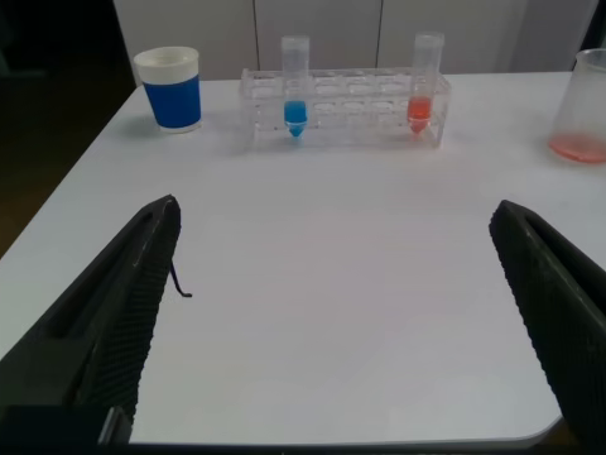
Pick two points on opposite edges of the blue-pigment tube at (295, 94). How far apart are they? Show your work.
Real size ~ 11.0 cm
Opposite edges: (295, 36), (295, 135)
Size in pixels = 135 - 36 = 99 px
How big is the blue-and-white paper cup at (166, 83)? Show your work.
Real size ~ 10.8 cm
Opposite edges: (165, 47), (169, 131)
Size in pixels = sqrt((169 - 165)**2 + (131 - 47)**2) = 84 px
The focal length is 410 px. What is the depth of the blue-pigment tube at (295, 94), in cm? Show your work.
Distance = focal length * real size / size in pixels = 410 * 11.0 / 99 = 45.6 cm
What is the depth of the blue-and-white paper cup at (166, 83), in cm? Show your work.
Distance = focal length * real size / size in pixels = 410 * 10.8 / 84 = 52.7 cm
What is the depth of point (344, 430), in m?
0.24
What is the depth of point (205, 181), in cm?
44.6
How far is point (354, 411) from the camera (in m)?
0.25
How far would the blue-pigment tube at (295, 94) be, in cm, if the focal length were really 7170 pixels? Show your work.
Distance = focal length * real size / size in pixels = 7170 * 11.0 / 99 = 796.7 cm
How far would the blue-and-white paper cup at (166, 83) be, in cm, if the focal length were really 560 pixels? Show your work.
Distance = focal length * real size / size in pixels = 560 * 10.8 / 84 = 72.0 cm
